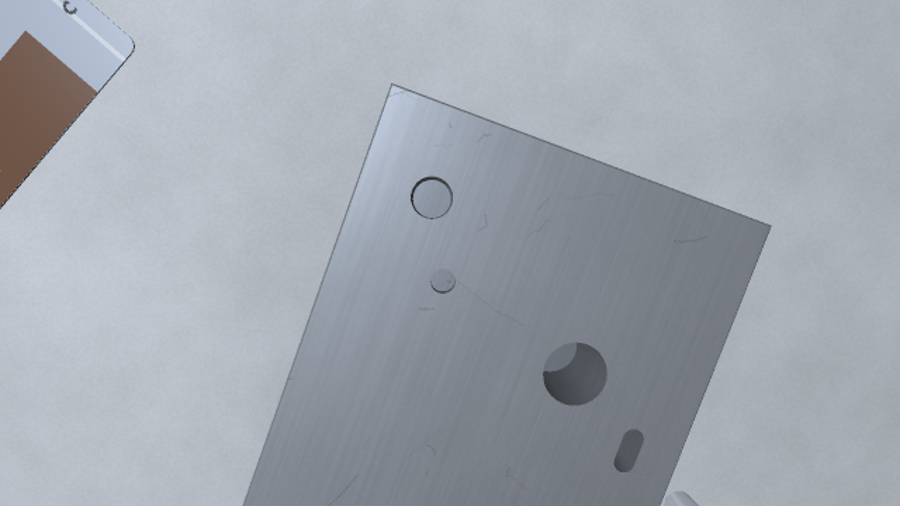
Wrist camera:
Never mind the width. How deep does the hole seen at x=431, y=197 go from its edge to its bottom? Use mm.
17mm

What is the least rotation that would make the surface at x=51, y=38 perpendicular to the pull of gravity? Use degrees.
0 degrees

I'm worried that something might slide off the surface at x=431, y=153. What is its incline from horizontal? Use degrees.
0 degrees

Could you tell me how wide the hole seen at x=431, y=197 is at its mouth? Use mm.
10mm

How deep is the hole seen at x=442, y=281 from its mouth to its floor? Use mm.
4mm

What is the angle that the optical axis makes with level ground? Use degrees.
85 degrees

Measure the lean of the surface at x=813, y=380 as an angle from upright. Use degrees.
90 degrees

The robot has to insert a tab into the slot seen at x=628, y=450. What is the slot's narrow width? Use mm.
5mm

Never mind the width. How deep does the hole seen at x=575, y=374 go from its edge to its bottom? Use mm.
31mm

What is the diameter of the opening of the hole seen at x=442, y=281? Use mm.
6mm

